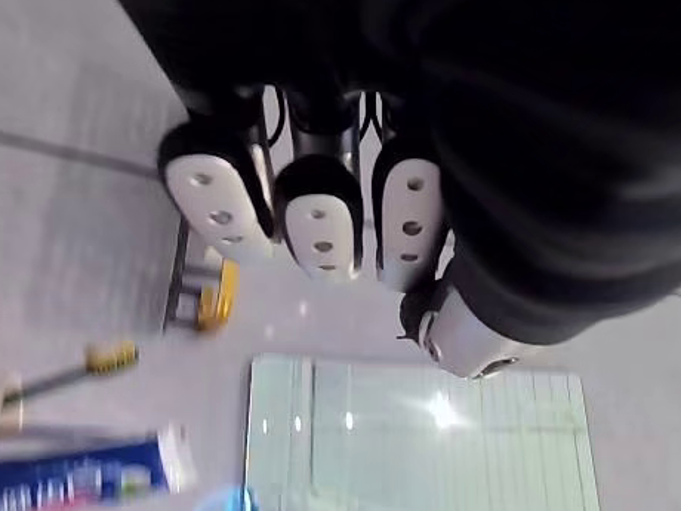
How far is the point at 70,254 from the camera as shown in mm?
461

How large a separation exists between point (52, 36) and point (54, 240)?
212mm

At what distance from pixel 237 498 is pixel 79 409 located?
173 millimetres

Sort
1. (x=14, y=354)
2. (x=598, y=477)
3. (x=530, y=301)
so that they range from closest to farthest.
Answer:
(x=530, y=301), (x=14, y=354), (x=598, y=477)

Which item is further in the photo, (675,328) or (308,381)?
(675,328)

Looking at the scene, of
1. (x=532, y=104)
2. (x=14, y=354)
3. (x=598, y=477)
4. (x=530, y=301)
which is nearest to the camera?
(x=532, y=104)

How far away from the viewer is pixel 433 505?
54.6cm

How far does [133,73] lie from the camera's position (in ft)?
1.748

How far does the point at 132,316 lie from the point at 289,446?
21.3cm

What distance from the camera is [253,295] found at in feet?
1.726

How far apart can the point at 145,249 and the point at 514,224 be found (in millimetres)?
474

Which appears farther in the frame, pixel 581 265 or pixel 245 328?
pixel 245 328

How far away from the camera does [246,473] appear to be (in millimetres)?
474

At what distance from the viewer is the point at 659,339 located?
0.773 metres

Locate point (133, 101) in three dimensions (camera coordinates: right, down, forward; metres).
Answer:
(-0.217, -0.162, 0.525)

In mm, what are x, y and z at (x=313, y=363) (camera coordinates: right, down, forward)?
(-31, 130, 532)

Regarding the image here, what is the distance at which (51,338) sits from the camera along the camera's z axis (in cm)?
43.6

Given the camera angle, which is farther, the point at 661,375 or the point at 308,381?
the point at 661,375

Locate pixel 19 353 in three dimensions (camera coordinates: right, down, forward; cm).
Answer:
(-27.6, 8.7, 42.4)

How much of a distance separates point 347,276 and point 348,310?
448 mm

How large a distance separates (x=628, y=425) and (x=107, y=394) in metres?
0.757

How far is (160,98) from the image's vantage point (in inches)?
21.27

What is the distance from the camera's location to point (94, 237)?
473 mm
